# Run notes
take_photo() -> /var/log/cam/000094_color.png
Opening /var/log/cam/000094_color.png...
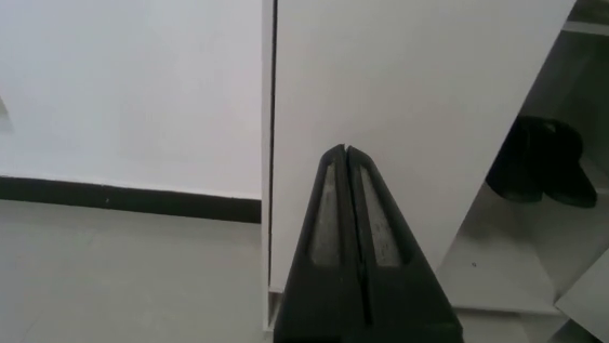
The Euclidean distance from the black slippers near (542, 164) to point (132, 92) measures 67.3cm.
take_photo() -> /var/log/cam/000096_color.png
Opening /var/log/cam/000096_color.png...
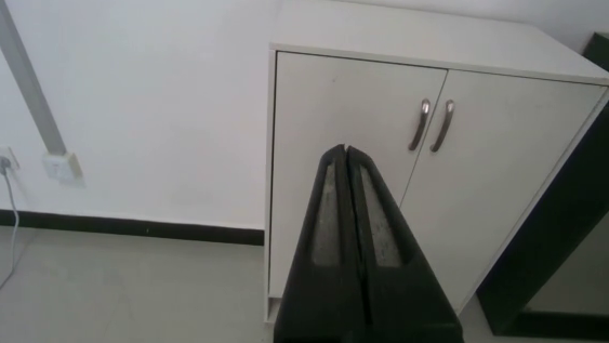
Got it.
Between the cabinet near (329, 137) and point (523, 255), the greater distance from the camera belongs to point (523, 255).
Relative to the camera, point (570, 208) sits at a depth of 71.6cm.
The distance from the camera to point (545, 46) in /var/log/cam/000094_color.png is 29.3cm.
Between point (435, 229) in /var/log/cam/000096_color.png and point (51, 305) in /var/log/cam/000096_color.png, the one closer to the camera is point (435, 229) in /var/log/cam/000096_color.png.
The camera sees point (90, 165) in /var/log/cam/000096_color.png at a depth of 96.2cm.
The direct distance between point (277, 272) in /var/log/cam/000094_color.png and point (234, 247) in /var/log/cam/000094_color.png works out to 29.0cm.
